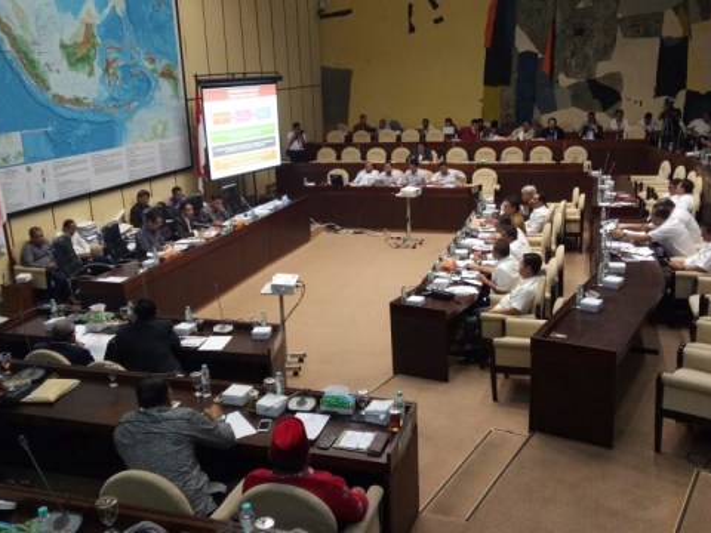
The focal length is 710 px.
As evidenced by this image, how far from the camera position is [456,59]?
56.1ft

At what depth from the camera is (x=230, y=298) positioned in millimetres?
8891

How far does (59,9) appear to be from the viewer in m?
9.06

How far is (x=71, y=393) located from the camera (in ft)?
14.5

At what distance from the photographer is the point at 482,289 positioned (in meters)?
6.84

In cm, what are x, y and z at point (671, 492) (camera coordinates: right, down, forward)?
(194, 139, 433)

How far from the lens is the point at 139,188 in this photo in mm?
10828

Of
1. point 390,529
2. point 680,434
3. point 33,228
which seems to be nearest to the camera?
point 390,529

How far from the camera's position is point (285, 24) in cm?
1554

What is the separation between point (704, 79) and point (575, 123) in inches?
111

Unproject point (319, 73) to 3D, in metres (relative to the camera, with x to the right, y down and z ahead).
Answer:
(-0.90, -4.82, 17.59)

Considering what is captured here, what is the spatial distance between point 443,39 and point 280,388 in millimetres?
14584

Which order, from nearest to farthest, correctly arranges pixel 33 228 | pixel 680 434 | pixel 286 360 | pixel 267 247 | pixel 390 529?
pixel 390 529, pixel 680 434, pixel 286 360, pixel 33 228, pixel 267 247

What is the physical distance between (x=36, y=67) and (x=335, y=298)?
15.2 ft

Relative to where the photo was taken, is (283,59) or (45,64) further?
(283,59)

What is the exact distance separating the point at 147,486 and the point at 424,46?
1592 centimetres

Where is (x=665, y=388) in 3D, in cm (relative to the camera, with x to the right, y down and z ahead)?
(203, 80, 461)

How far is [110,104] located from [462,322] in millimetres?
6367

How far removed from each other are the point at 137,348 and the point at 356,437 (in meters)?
1.98

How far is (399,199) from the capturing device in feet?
39.6

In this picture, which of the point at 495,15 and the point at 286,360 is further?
the point at 495,15

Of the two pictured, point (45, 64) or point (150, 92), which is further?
point (150, 92)

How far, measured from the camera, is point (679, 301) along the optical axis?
23.2 ft
